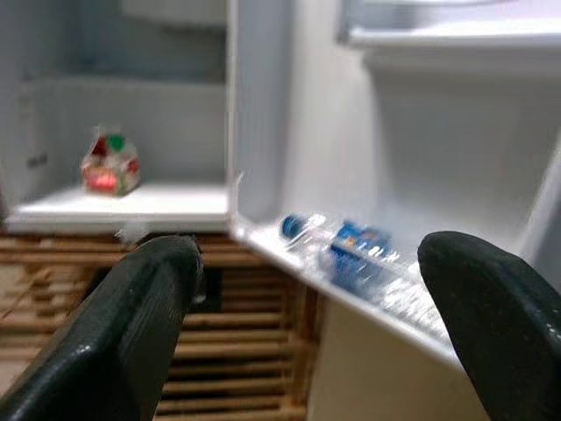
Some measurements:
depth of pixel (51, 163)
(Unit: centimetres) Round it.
Depth: 60 centimetres.
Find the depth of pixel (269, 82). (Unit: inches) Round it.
Roughly 15 inches from the viewpoint.
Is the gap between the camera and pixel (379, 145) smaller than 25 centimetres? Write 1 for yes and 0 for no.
0
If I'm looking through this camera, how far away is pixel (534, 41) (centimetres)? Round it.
Depth: 20 centimetres.
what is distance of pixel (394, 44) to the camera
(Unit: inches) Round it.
10 inches from the camera.
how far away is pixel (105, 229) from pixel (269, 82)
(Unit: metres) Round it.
I get 0.33 metres.
